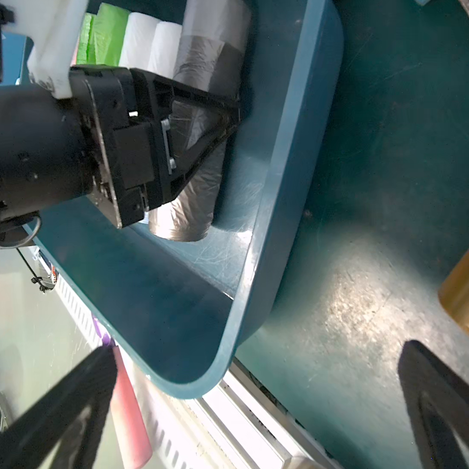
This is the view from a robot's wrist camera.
Horizontally in the frame, is the hand to the right or left of the green roll at (109, 23)? Right.
In the image, does the gripper appear to the left of the dark grey roll at (217, 14)? Yes or no? No.
